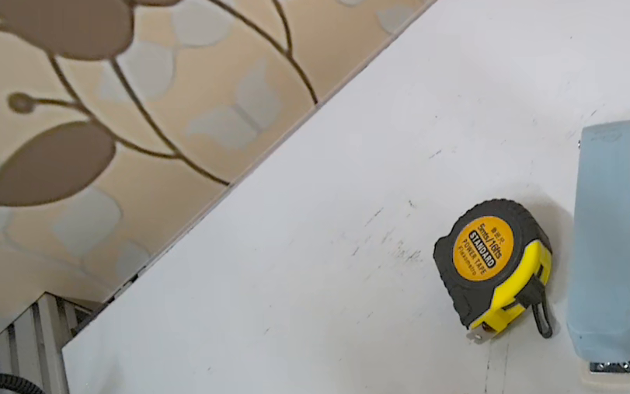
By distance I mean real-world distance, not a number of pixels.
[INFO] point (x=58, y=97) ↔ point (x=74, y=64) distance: 0.03 meters
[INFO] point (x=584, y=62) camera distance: 0.38 meters
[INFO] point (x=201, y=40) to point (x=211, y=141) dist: 0.09 meters
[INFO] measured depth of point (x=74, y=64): 0.52 meters
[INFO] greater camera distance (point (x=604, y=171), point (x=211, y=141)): point (x=211, y=141)
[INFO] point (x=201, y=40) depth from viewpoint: 0.55 meters
